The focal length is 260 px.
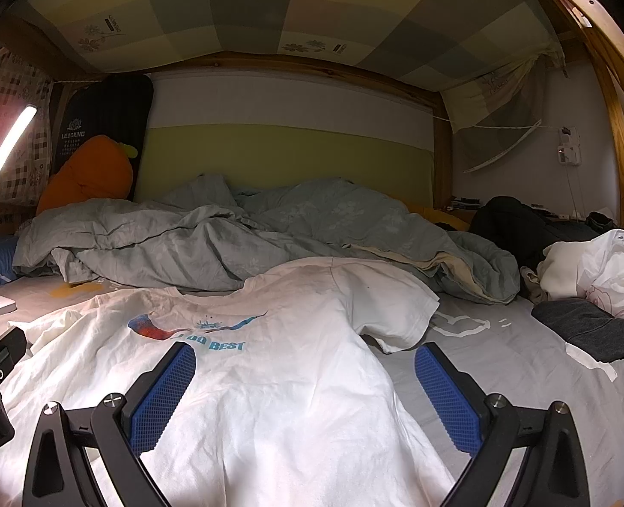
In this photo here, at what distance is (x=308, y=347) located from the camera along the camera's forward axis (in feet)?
0.961

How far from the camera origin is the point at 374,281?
15.63 inches

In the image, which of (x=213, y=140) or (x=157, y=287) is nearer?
(x=157, y=287)

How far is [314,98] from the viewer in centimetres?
108.0

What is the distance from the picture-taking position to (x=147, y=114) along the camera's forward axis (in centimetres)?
89.4

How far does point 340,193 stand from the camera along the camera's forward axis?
2.939ft

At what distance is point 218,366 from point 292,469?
0.151m

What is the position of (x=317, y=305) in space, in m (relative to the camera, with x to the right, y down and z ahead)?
(0.007, 0.070, 0.352)

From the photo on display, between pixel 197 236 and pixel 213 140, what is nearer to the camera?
pixel 197 236

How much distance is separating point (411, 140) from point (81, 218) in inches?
57.09

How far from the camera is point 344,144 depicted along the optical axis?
114.7 cm

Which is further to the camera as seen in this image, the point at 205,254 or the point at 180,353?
the point at 205,254

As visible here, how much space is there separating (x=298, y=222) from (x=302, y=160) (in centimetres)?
42.8

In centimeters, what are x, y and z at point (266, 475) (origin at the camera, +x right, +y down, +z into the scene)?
(-2.9, 14.2, 12.3)

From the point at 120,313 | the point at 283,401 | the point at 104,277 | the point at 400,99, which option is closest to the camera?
the point at 283,401

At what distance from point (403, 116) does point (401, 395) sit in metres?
1.355

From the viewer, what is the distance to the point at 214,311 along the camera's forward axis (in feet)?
1.346

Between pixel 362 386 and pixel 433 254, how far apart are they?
0.461 meters

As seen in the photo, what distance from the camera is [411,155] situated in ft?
4.054

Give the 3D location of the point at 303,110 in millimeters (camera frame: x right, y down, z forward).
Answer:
(-38, -657, 1079)

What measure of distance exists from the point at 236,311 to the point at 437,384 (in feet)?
1.226

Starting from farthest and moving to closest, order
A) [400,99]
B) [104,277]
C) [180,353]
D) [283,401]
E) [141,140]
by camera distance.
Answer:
[400,99]
[141,140]
[104,277]
[283,401]
[180,353]

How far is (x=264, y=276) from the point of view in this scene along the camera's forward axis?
508 millimetres
